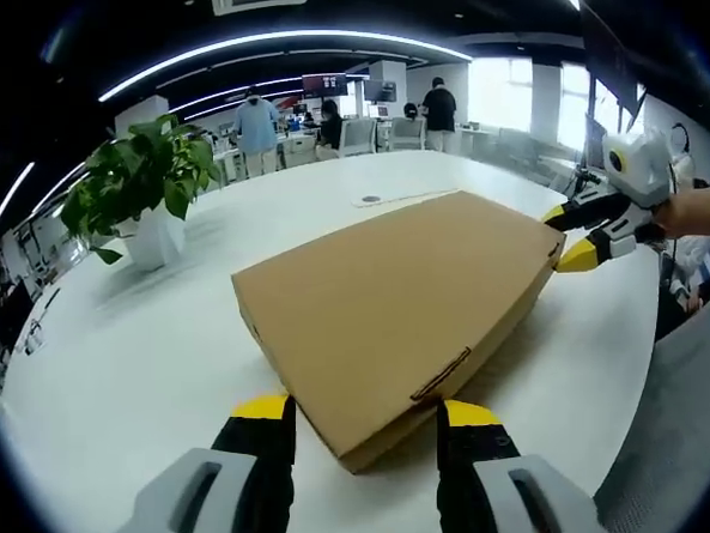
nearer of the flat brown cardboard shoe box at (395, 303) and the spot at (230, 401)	The flat brown cardboard shoe box at (395, 303)
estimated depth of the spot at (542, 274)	16 centimetres
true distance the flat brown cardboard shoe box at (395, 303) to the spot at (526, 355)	17 centimetres
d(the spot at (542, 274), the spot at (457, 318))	11 centimetres
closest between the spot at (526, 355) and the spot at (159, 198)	The spot at (526, 355)
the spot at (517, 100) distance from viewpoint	310 centimetres
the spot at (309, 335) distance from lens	12 centimetres
